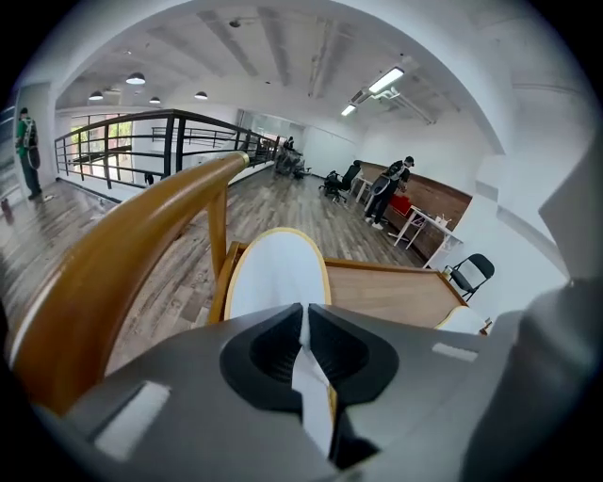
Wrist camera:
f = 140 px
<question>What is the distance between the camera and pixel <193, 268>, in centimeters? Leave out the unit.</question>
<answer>83.6</answer>
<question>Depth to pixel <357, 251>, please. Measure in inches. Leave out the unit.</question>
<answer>68.2</answer>
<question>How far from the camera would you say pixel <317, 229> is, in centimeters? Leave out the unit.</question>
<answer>190.5</answer>
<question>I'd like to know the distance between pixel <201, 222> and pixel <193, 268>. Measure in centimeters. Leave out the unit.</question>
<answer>60.7</answer>
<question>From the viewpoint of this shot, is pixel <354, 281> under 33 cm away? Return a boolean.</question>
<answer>True</answer>
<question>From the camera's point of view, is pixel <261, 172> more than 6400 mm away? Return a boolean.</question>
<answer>False</answer>
